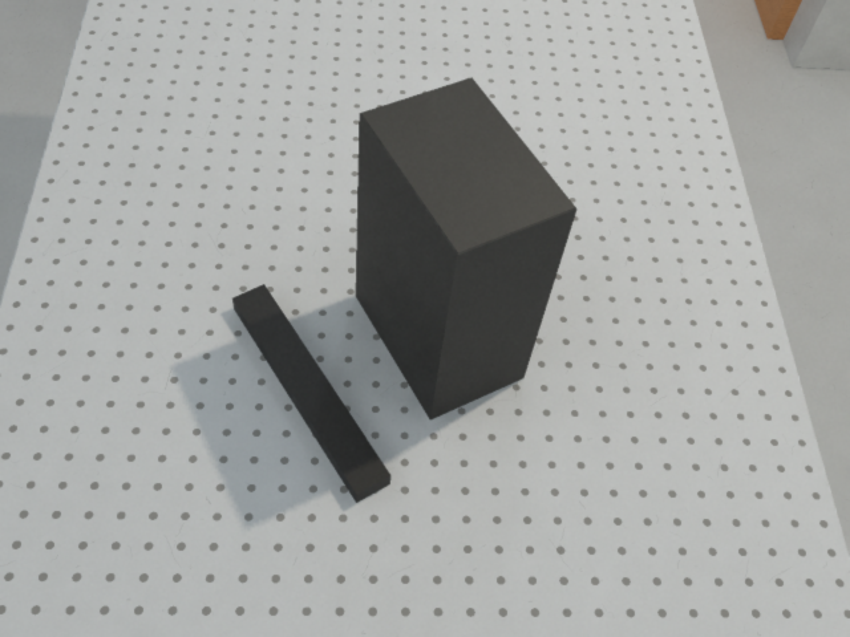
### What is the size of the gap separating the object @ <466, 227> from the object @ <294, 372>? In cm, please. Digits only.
4.3

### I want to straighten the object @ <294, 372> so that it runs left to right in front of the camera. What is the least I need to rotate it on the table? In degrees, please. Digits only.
57

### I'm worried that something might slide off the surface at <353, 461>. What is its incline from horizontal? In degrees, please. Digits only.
0

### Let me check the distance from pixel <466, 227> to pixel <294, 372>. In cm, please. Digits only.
17.9

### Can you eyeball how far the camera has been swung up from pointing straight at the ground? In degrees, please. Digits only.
35

